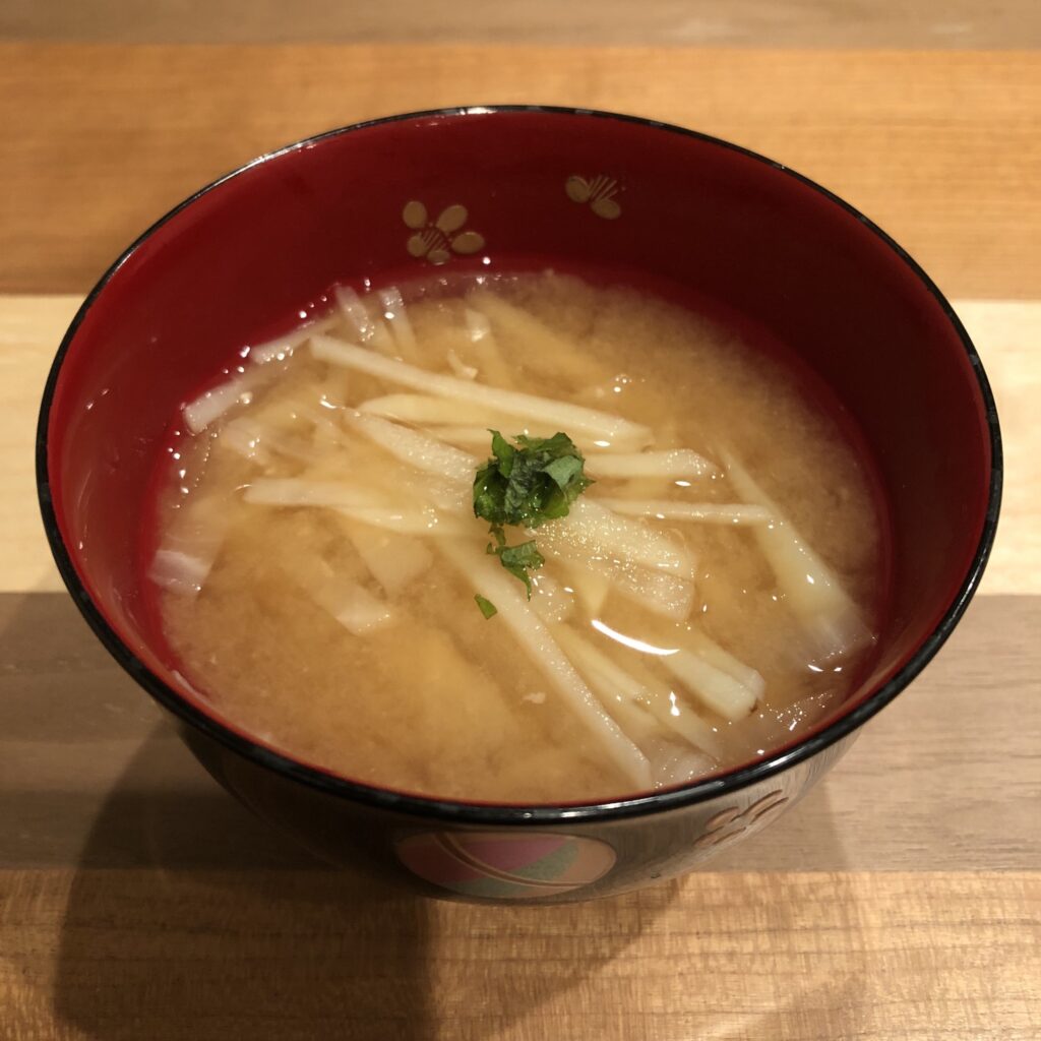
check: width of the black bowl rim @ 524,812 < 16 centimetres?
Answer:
Yes
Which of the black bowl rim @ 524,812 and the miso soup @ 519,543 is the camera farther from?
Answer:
The miso soup
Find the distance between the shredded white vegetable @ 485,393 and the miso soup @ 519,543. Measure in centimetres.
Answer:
~3 centimetres
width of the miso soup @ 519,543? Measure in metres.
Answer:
~0.10 metres
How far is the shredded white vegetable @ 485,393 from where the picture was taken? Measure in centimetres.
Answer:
~23 centimetres
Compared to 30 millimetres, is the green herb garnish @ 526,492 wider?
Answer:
No
